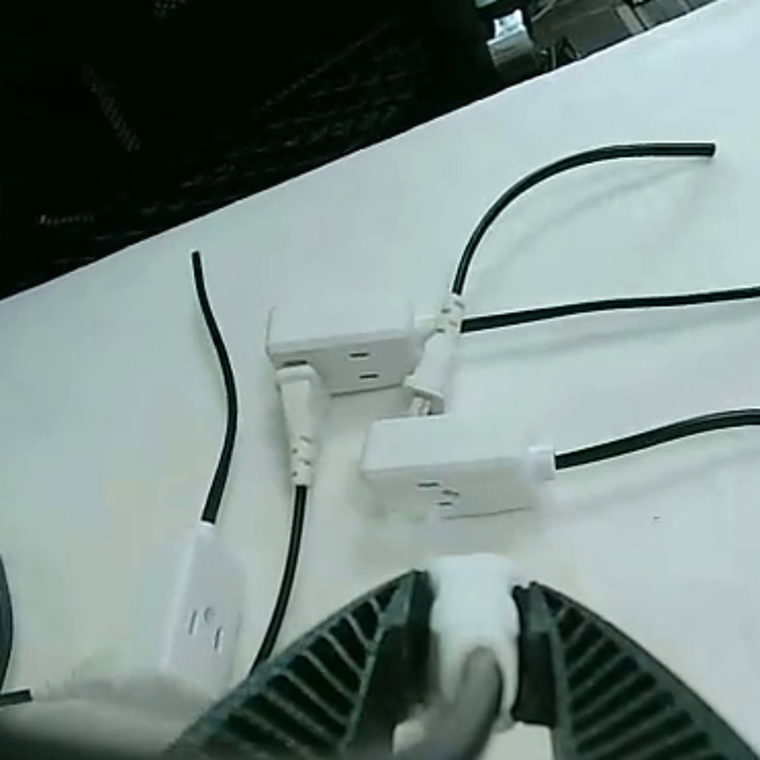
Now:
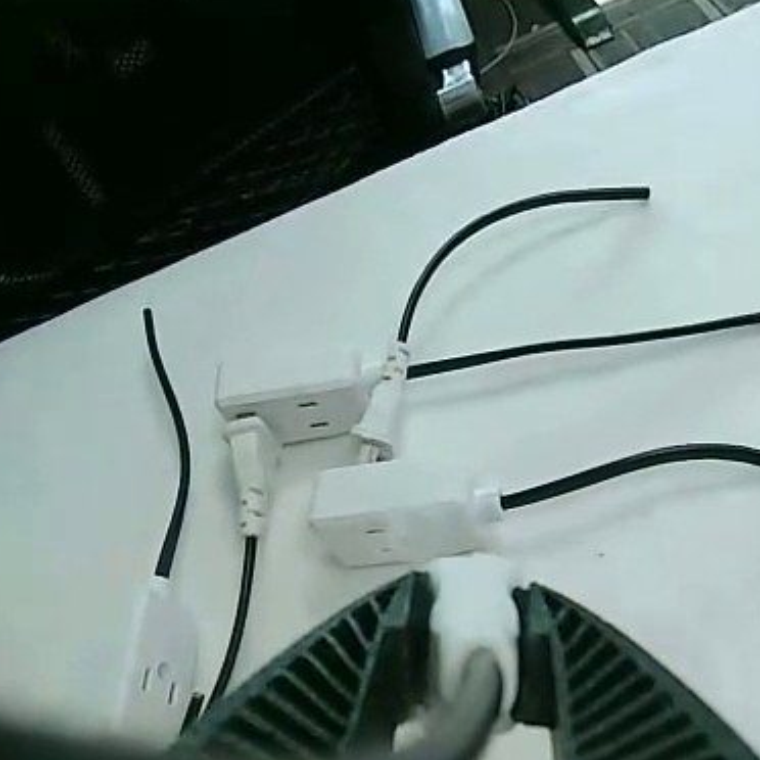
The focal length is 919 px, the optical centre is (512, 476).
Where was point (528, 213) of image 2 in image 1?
[588, 166]
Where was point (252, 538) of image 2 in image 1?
[302, 487]
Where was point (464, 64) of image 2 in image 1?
[516, 14]
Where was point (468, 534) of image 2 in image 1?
[523, 491]
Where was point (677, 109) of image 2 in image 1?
[745, 63]
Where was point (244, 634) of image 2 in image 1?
[294, 580]
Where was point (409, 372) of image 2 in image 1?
[463, 326]
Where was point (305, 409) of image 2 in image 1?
[356, 359]
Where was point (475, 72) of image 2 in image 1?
[526, 22]
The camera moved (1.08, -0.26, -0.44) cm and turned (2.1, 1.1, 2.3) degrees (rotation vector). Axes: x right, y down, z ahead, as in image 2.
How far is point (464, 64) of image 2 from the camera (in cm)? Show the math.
Match in image 1: (516, 14)
Lens distortion: small
Without the rotation = (516, 14) rotated by (-2.1, -1.1, -2.3) degrees = (481, 56)
Shift in x = 481 − 464 = 17 px
Pixels from centre = 481 − 512 = -31 px
Depth = (focal length × move right − pixels from centre × move ahead) / shift = (919 × 1.08 − (-31) × (-0.44)) / 17 = (992.52 − 13.64) / 17 = 978.88 / 17 = 57.6 cm
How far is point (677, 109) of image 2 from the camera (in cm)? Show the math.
Match in image 1: (745, 63)
Lens distortion: small
Without the rotation = (745, 63) rotated by (-2.1, -1.1, -2.3) degrees = (707, 96)
Shift in x = 707 − 677 = 30 px
Pixels from centre = 707 − 512 = 195 px
Depth = (focal length × move right − pixels from centre × move ahead) / shift = (919 × 1.08 − 195 × (-0.44)) / 30 = (992.52 − (-85.8)) / 30 = 1078.32 / 30 = 35.9 cm
